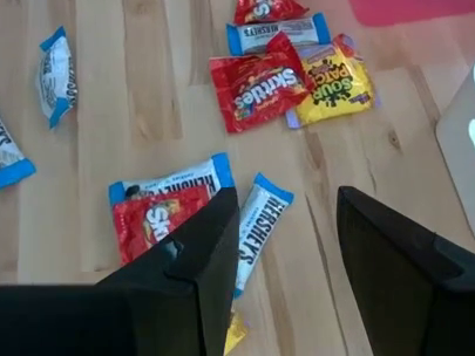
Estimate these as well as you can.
If the camera were rotated 180 degrees about its viewing axis, would the red packet at (156, 219) appear to the right of the gripper?
=> Yes
Is 'go left' good advice for getting the gripper to the red packet at (156, 219), judging by the camera view?
=> Yes
